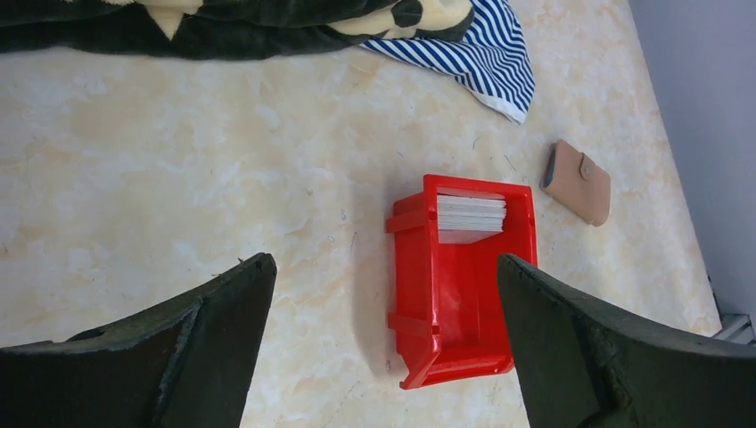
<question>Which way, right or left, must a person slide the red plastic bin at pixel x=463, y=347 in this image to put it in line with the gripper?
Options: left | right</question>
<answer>left</answer>
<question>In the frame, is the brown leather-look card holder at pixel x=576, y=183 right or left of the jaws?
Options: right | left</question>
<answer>right</answer>
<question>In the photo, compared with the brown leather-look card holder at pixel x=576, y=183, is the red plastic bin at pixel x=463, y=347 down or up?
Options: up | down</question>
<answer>down</answer>
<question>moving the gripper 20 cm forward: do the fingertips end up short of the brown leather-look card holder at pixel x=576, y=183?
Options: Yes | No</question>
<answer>Yes</answer>
